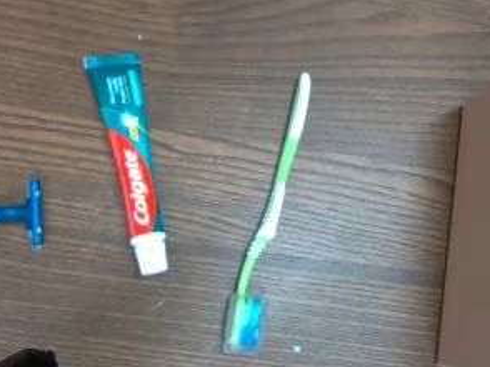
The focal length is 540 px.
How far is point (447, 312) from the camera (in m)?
0.355
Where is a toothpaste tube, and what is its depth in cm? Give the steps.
Pixel: (114, 70)
Endpoints: (110, 55), (147, 273)
Size in pixels = sqrt((147 - 110)**2 + (273 - 55)**2) = 221 px
Real size ~ 14.4 cm
Depth = focal length * real size / size in pixels = 540 * 14.4 / 221 = 35.2 cm
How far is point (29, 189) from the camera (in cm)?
32.3
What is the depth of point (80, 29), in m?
0.358
